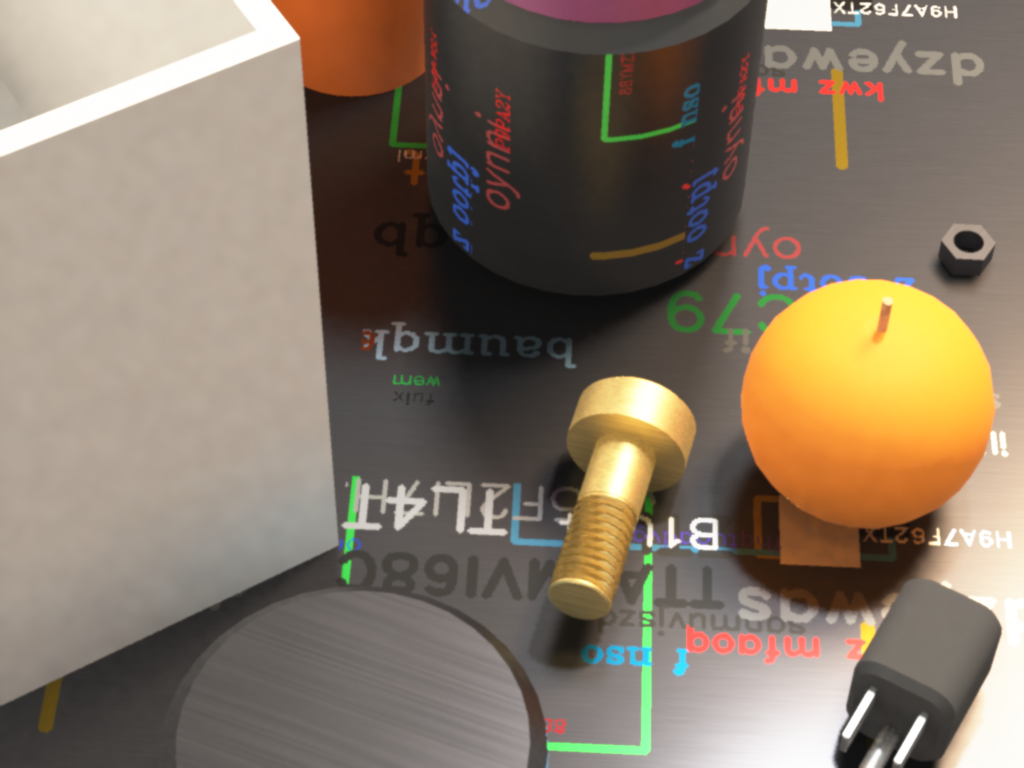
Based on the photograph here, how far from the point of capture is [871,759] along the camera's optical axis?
55.0cm

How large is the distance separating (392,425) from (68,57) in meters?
0.125

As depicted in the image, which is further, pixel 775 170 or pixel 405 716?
pixel 775 170

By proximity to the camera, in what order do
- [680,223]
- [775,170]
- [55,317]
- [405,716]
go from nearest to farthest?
1. [55,317]
2. [405,716]
3. [680,223]
4. [775,170]

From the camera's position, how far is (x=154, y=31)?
53.4 centimetres

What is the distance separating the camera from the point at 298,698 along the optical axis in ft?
1.743

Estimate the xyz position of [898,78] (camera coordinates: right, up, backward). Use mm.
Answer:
(113, 89, -707)

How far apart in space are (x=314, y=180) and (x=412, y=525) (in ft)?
0.403

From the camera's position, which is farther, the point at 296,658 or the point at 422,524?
the point at 422,524

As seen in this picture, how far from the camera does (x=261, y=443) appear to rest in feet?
1.814

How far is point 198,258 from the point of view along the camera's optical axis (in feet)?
1.630

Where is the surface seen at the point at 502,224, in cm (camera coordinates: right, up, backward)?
(-0.2, 4.2, -63.3)

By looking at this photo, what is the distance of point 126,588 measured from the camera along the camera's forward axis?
1.851 feet

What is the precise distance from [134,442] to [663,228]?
0.552 feet

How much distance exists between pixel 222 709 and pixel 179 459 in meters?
0.057

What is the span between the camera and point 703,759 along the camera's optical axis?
563 mm

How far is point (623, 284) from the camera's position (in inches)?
25.30
